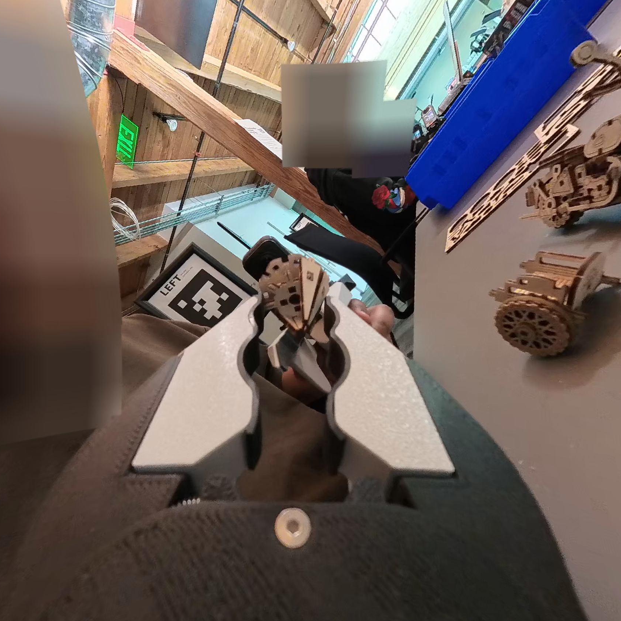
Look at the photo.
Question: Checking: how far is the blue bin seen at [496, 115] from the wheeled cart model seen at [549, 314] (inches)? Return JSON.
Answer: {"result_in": 19.9}

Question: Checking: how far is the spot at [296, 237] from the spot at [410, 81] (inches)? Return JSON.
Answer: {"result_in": 210.6}

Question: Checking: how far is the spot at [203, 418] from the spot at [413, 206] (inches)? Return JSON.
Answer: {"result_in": 48.3}

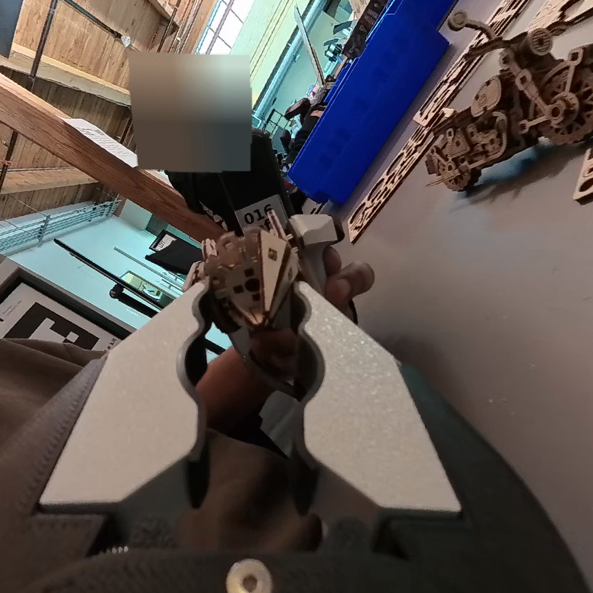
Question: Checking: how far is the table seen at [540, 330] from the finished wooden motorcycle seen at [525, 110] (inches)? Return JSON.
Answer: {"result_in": 5.3}

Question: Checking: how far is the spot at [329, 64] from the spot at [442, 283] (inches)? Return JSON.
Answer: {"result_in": 228.3}

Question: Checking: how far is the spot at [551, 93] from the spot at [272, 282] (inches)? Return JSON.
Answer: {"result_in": 7.3}

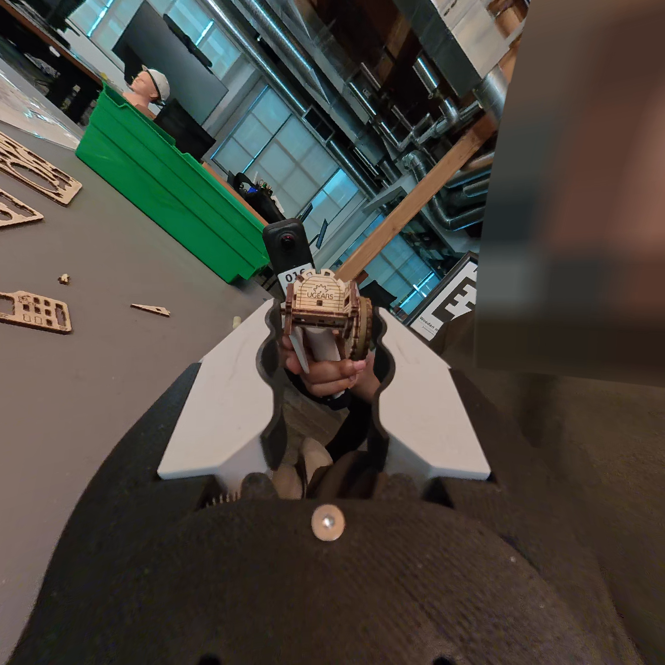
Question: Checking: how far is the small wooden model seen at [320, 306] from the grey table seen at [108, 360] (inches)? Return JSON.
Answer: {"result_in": 5.4}

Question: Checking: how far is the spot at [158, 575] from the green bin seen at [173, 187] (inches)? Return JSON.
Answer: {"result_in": 19.1}

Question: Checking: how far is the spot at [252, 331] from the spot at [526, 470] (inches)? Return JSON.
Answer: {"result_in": 3.7}

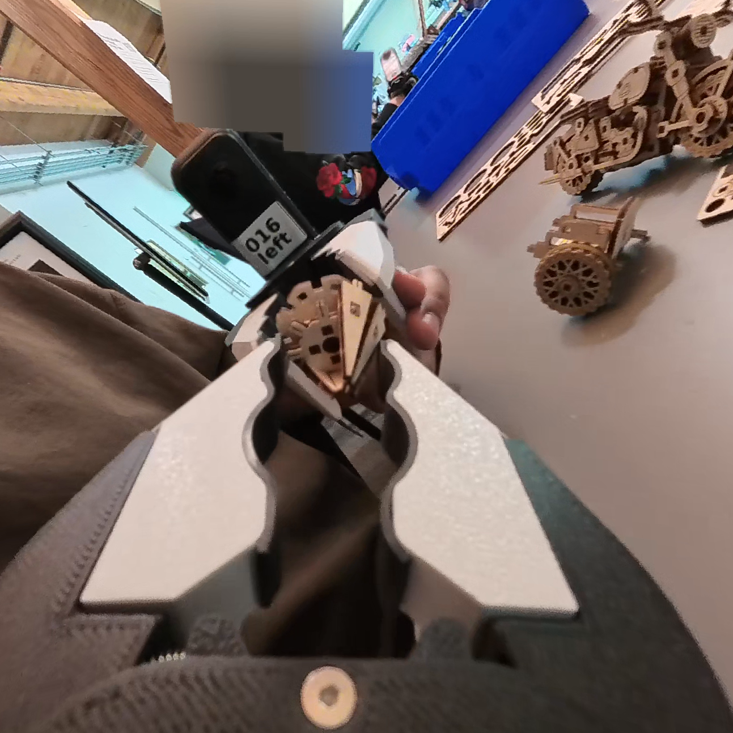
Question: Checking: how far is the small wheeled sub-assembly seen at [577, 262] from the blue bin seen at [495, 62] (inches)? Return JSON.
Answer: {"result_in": 19.7}

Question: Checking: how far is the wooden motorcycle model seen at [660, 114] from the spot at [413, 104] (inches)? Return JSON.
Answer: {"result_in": 16.6}

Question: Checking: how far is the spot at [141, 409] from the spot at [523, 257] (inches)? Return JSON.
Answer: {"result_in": 11.2}

